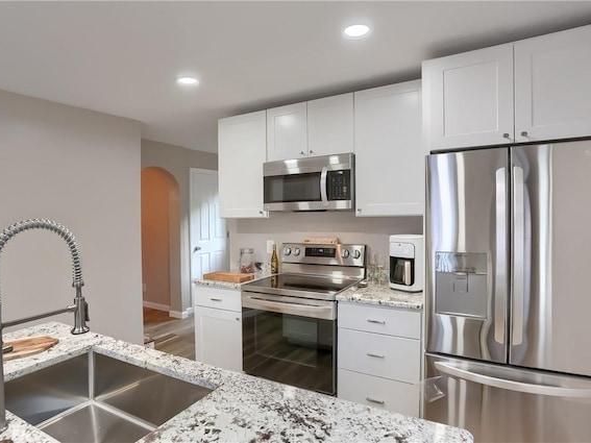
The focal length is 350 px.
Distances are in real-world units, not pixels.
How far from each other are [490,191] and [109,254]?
10.2 ft

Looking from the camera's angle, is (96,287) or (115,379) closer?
(115,379)

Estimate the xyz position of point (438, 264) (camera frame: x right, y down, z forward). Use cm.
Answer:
(77, 23, 189)

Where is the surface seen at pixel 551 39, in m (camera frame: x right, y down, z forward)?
(1.24, -0.88, 1.69)

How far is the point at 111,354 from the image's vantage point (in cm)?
133

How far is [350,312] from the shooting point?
2.25 meters

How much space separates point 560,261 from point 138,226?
336 centimetres

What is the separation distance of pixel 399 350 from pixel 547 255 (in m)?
0.94

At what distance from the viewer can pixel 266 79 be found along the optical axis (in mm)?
2398

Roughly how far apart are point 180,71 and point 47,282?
200 cm

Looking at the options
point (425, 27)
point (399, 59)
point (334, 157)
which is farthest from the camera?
point (334, 157)

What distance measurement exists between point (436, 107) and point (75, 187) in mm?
2877

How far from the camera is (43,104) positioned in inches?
107

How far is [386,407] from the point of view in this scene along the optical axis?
2.12 m

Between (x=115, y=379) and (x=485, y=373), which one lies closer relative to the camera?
(x=115, y=379)

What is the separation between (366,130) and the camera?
8.08ft

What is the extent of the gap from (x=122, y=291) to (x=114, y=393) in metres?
2.21

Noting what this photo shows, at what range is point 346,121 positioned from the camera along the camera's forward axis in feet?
8.33

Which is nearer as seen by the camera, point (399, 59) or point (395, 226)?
point (399, 59)

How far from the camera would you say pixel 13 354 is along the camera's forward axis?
1.28 meters

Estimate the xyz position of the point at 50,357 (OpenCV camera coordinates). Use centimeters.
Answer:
(-92, 51, 129)

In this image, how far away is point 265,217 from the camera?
301cm

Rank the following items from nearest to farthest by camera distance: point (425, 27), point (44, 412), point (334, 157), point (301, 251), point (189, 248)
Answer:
point (44, 412)
point (425, 27)
point (334, 157)
point (301, 251)
point (189, 248)
